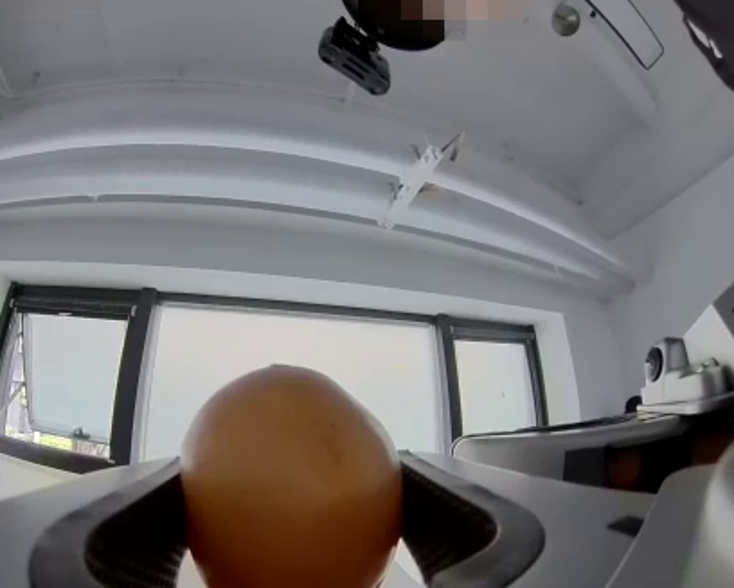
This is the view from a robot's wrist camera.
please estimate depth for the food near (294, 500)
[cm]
5.5 cm
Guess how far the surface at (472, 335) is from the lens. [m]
1.707 m
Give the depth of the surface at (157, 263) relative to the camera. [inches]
34.9 in
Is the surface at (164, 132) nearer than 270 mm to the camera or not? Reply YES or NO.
NO
